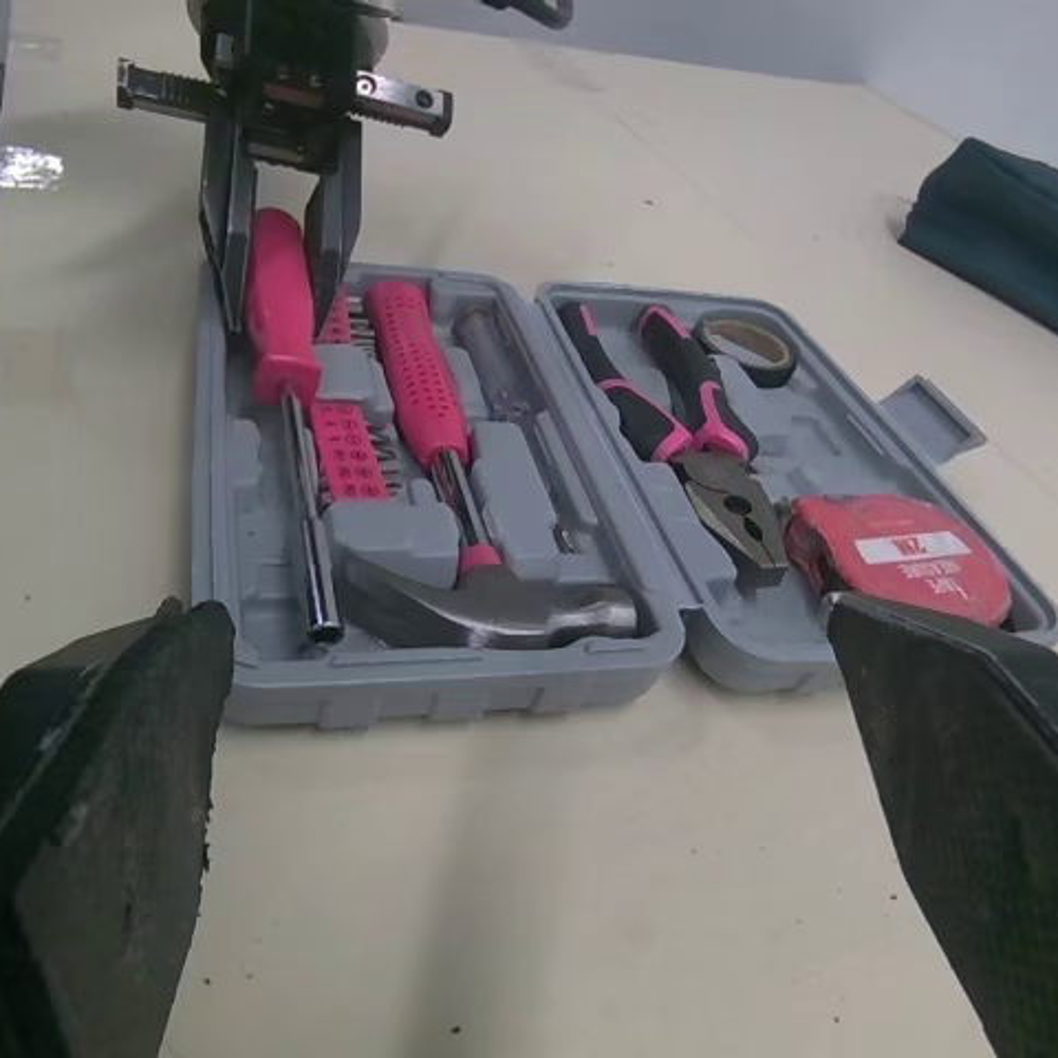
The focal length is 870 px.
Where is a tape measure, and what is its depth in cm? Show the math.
Location: (898, 549)
Endpoints: (785, 531), (1006, 572)
Apparent span = √((1006 − 785)² + (572 − 531)²) = 225 px
True span ≈ 6.7 cm
Distance from the camera = focal length × true span ÷ apparent span = 870 × 6.7 ÷ 225 = 25.9 cm
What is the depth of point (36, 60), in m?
0.487
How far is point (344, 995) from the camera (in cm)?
16.5
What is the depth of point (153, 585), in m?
0.224
